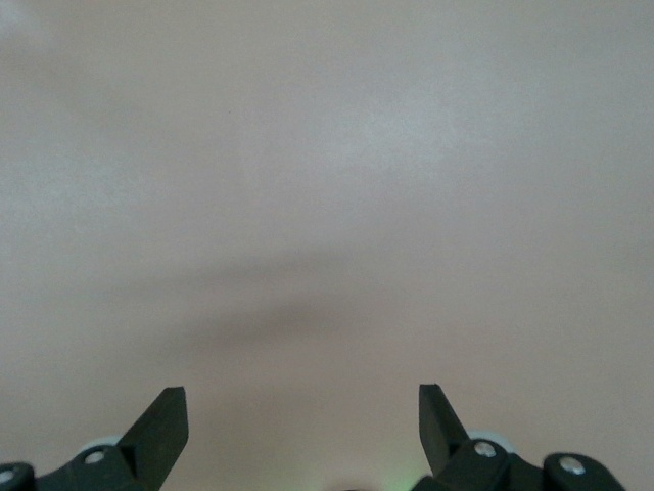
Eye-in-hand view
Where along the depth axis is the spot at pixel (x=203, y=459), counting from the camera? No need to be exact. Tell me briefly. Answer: The spot at pixel (x=203, y=459) has a depth from the camera of 70 centimetres.
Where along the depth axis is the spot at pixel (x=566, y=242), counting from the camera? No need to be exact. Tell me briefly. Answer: The spot at pixel (x=566, y=242) has a depth from the camera of 62 centimetres.
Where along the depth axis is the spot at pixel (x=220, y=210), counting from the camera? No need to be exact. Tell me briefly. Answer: The spot at pixel (x=220, y=210) has a depth from the camera of 63 centimetres.
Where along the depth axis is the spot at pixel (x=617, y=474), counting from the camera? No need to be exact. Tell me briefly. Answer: The spot at pixel (x=617, y=474) has a depth from the camera of 68 centimetres.
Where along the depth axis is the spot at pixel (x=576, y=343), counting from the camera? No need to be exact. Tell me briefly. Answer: The spot at pixel (x=576, y=343) has a depth from the camera of 64 centimetres.
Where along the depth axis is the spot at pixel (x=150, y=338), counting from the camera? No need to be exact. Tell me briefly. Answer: The spot at pixel (x=150, y=338) has a depth from the camera of 66 centimetres.
